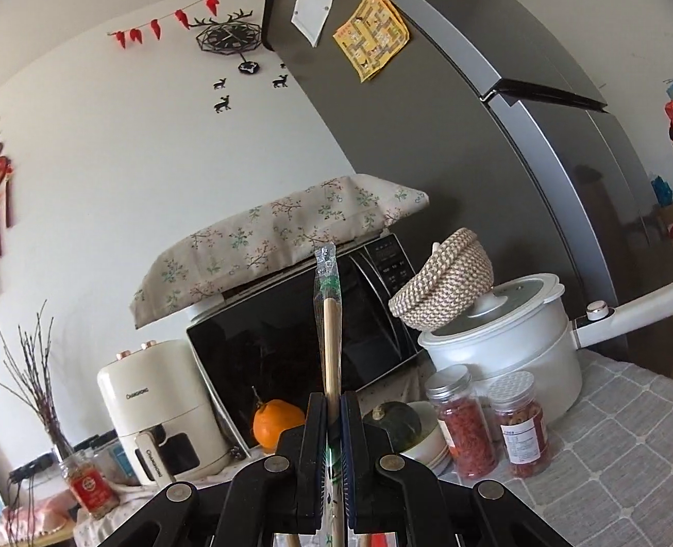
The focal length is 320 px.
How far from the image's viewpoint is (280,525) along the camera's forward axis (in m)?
0.057

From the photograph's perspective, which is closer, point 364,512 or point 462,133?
point 364,512

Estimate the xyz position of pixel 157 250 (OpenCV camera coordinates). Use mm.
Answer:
(-520, -84, 826)

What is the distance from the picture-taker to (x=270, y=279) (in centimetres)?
56.2

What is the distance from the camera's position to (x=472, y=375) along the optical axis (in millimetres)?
353

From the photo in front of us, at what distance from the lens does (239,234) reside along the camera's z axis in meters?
0.545

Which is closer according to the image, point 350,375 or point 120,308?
point 350,375

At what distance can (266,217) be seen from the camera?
56.2cm

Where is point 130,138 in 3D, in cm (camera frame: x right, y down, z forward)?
(-71.7, -50.9, 88.0)

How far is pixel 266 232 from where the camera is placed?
554 millimetres

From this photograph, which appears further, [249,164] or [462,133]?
[249,164]

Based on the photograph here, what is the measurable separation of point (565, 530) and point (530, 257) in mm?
507

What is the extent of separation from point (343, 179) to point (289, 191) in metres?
0.382

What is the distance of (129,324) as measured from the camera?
754mm

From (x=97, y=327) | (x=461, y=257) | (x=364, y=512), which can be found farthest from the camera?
(x=97, y=327)

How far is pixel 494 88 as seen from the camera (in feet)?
1.536

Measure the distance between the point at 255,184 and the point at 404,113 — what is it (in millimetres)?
497

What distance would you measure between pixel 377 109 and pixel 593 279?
660mm

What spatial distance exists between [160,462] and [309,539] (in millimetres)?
293

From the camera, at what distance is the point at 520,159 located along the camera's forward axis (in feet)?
1.619

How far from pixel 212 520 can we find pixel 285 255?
51.9cm

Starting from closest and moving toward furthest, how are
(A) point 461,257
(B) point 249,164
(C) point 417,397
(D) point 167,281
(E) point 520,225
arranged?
(A) point 461,257 < (D) point 167,281 < (E) point 520,225 < (C) point 417,397 < (B) point 249,164

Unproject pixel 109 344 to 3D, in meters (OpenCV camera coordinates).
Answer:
(-0.650, 0.178, 0.722)
